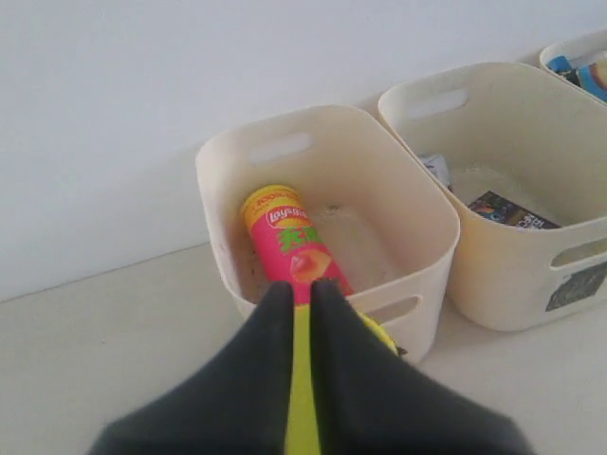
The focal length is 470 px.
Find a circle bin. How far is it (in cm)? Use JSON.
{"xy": [519, 136], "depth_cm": 52.6}
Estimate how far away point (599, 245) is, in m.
0.374
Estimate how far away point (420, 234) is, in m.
0.392
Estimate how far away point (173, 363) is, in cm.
44.5
